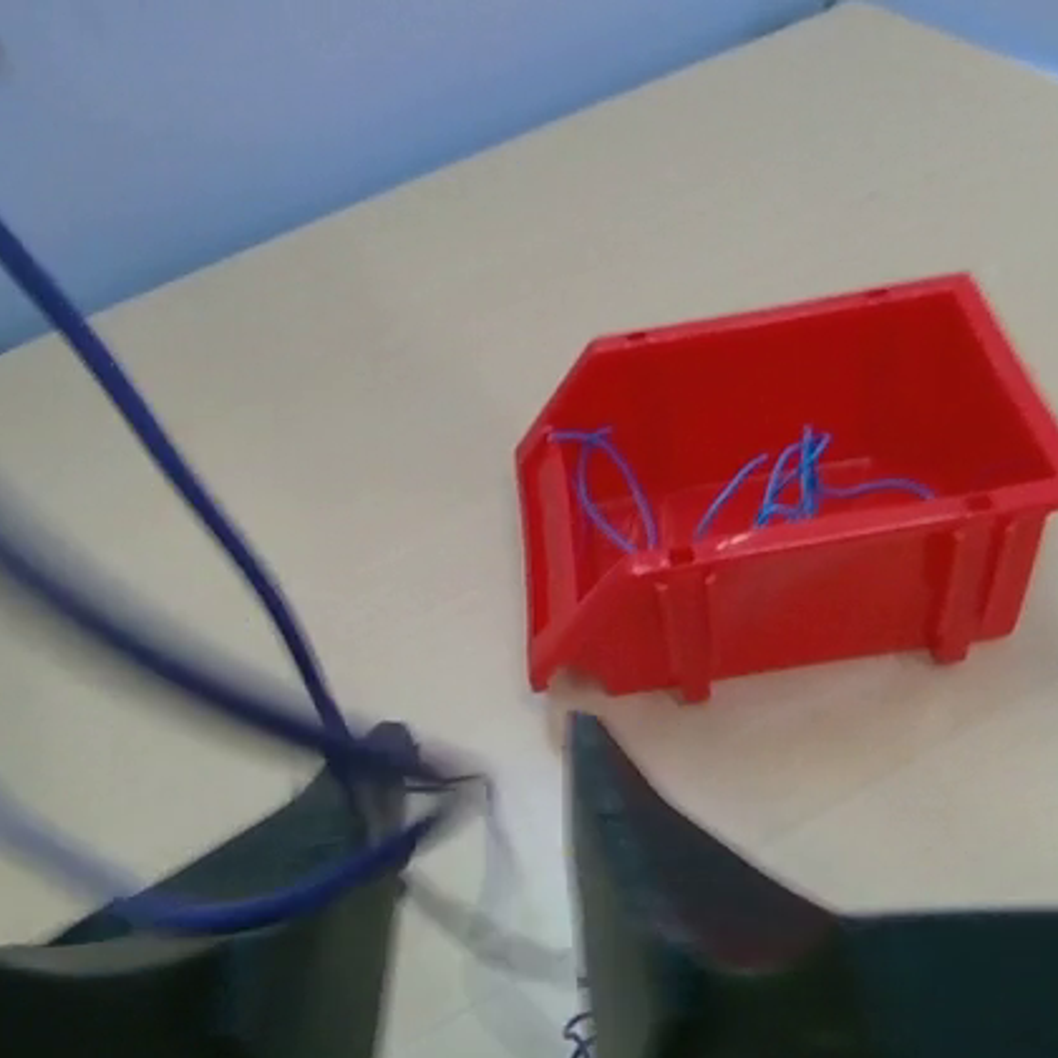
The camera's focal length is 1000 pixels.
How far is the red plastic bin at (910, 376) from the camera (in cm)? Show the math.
Real size ~ 12.9 cm
Opposite edges: (769, 311), (827, 659)
Size in pixels = sqrt((827 - 769)**2 + (659 - 311)**2) = 353 px
Depth = focal length * real size / size in pixels = 1000 * 12.9 / 353 = 36.5 cm
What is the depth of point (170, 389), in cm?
54.6
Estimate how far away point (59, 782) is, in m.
0.389
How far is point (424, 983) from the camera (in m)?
0.311
